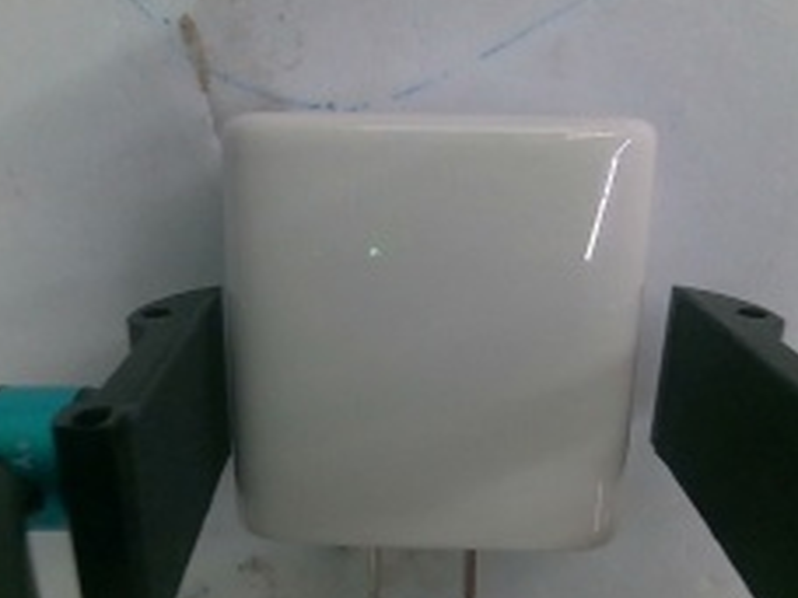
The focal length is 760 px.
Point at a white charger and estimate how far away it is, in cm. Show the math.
Pixel: (435, 239)
Opposite edges: (430, 546), (440, 116)
Size in pixels = √((440 - 430)² + (546 - 116)²) = 430 px
True size ≈ 4.5 cm
Distance from the camera = focal length × true size / size in pixels = 760 × 4.5 / 430 = 8.0 cm
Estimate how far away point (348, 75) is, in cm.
10.2
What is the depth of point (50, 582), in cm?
11.0
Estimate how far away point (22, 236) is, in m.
0.110
